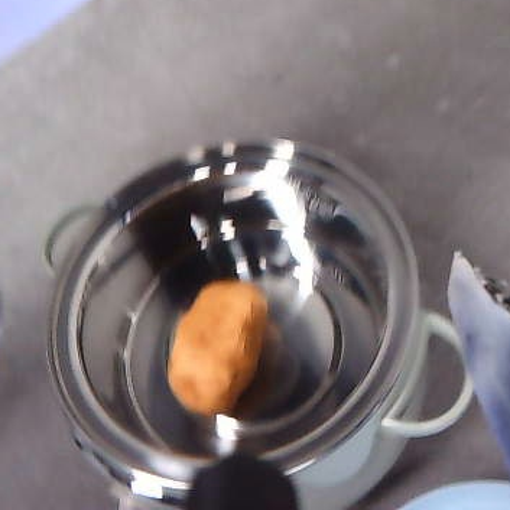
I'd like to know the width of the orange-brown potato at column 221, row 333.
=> 5.5 centimetres
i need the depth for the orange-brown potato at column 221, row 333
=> 42.5 centimetres
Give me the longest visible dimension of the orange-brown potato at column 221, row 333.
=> 8.8 centimetres
